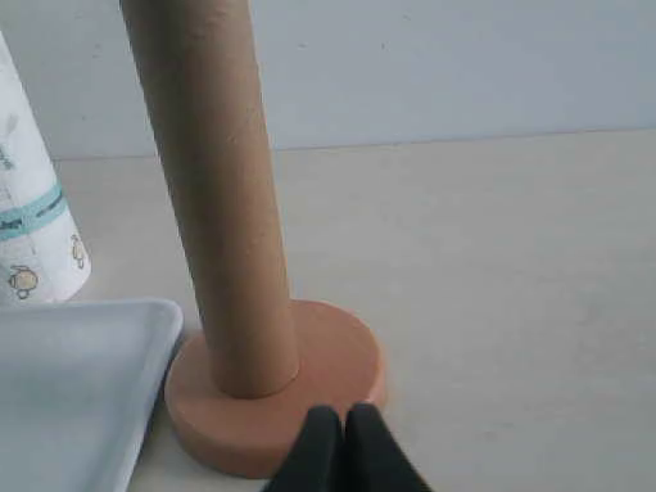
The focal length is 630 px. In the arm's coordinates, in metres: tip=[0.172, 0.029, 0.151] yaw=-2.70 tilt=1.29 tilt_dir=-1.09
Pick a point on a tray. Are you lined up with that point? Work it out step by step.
Tray: pixel (48, 388)
Where the gripper would land if it went straight down: below the picture
Gap right in the picture ~ -0.203 m
Gap up in the picture ~ 0.200 m
Picture right, in the arm's axes = (cos(yaw), sin(yaw)) = (cos(-2.70), sin(-2.70)) = (-0.904, -0.427)
Picture up, in the arm's axes = (-sin(yaw), cos(yaw)) = (0.427, -0.904)
Move = gap right * picture right + gap up * picture up = -0.203 * (-0.904, -0.427) + 0.200 * (0.427, -0.904) = (0.269, -0.094) m
New position = tip + move = (0.172, 0.029) + (0.269, -0.094) = (0.441, -0.065) m
Length of the move = sqrt(0.269**2 + (-0.094)**2) = 0.285 m
Lined up (within 0.02 m)? 0.285 >= 0.02, so no
